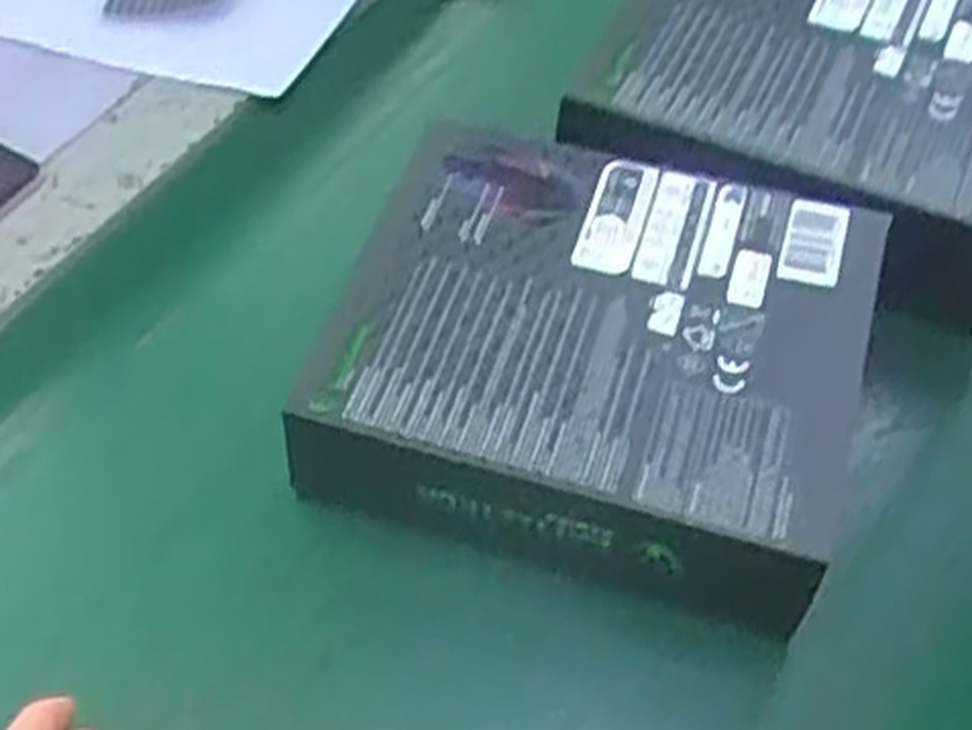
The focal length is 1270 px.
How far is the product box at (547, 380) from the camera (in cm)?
47.7
